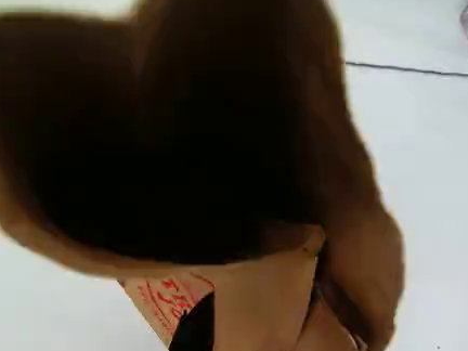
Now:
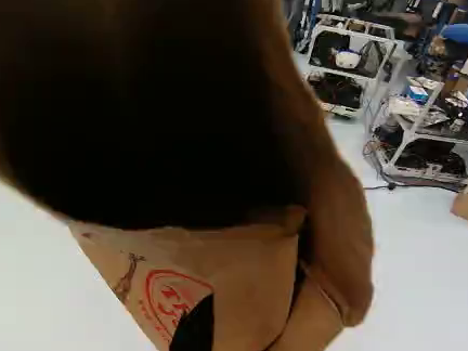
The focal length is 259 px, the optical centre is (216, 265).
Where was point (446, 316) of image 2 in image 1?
out of view
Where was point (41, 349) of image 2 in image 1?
[12, 262]
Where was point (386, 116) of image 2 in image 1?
out of view
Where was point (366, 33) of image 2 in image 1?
out of view
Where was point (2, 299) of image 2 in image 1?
out of view
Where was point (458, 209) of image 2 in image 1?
out of view
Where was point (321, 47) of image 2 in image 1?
out of view
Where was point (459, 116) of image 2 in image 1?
out of view
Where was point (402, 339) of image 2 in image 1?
[453, 288]
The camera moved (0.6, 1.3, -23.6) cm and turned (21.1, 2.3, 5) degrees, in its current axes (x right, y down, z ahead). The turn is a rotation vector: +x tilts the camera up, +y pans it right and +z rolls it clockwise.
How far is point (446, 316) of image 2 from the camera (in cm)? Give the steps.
Same point in image 1: out of view, so can't triangulate
Depth by eye ~ 106.8 cm
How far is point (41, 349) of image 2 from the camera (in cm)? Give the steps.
Same point in image 1: (12, 262)
Lens distortion: small
Corrected for the turn = (12, 262) rotated by (-21.1, -2.3, -5) degrees = (-18, 384)
Parallax in x = -18 - 41 = -59 px
Pixels from centre = -18 - 216 = -234 px
Depth = (focal length * move right - pixels from centre * move ahead) / parallax = (259 * 0.6 - (-234) * (-23.6)) / (-59) = (155.4 - 5522.4) / (-59) = -5367 / (-59) = 91.0 cm
